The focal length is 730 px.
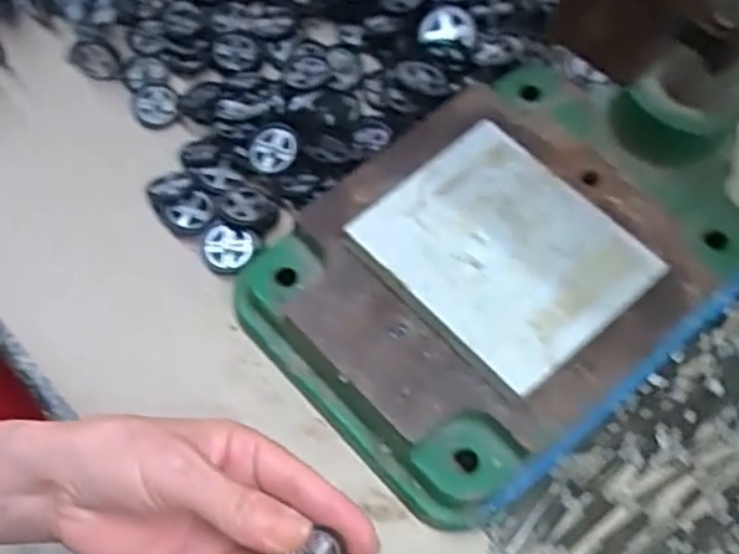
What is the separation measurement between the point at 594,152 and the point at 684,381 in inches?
4.65

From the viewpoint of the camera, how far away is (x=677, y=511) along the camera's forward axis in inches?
13.42

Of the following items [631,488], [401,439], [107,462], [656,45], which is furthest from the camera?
[631,488]

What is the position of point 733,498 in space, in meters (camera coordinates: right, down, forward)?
(0.162, 0.103, 0.345)

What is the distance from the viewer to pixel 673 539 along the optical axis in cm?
33.2

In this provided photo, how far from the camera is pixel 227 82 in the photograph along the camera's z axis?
42.5 cm

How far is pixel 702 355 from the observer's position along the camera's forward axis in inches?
14.95

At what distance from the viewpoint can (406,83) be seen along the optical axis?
1.343 ft

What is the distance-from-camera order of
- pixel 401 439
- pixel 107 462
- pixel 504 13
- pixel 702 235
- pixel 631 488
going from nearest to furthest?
1. pixel 107 462
2. pixel 401 439
3. pixel 631 488
4. pixel 702 235
5. pixel 504 13

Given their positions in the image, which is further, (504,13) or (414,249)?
(504,13)

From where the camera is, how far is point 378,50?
0.46 meters

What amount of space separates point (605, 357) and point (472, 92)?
0.15 metres

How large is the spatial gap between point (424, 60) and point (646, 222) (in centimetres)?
14.0

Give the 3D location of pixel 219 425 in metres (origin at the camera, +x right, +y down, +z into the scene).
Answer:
(-0.064, 0.063, 0.295)

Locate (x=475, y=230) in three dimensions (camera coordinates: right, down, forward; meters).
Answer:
(0.044, -0.018, 0.344)

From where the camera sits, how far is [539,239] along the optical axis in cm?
34.1

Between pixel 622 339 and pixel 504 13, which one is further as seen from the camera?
pixel 504 13

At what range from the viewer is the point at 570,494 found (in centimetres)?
33.6

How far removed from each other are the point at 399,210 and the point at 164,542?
18.0 centimetres

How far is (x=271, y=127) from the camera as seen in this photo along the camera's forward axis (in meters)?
0.40

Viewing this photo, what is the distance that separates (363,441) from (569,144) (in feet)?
0.58

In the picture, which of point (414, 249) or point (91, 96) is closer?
point (414, 249)
